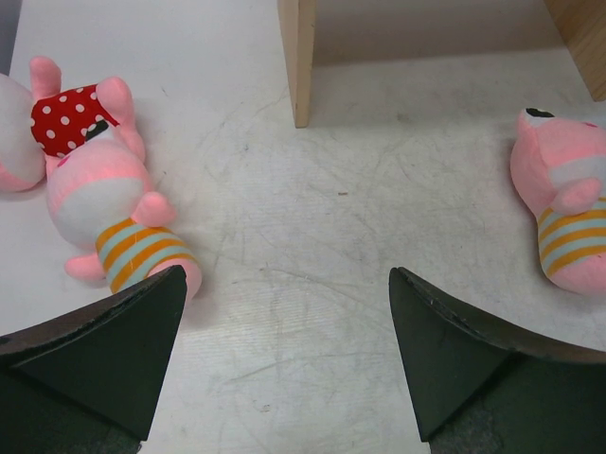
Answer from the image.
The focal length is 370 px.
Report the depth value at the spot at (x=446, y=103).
It's roughly 18.2 inches from the lens.
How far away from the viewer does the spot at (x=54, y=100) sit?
The depth is 14.5 inches.
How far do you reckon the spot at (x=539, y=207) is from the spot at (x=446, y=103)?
I get 6.8 inches.
